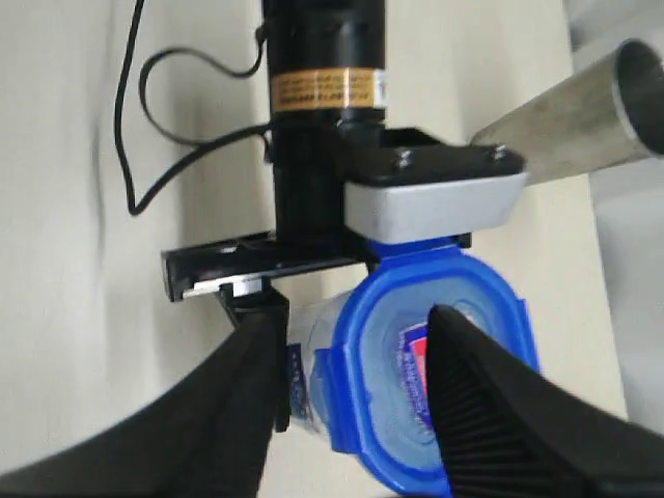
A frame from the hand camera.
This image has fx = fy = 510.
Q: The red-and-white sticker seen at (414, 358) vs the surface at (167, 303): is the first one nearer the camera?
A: Yep.
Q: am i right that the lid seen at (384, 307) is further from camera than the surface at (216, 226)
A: Nope.
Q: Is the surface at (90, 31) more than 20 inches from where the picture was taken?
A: Nope.
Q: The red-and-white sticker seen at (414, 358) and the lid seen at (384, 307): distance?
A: 1.8 centimetres.
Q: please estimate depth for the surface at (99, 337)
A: 30.0 centimetres.
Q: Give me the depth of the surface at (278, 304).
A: 18.5 centimetres.
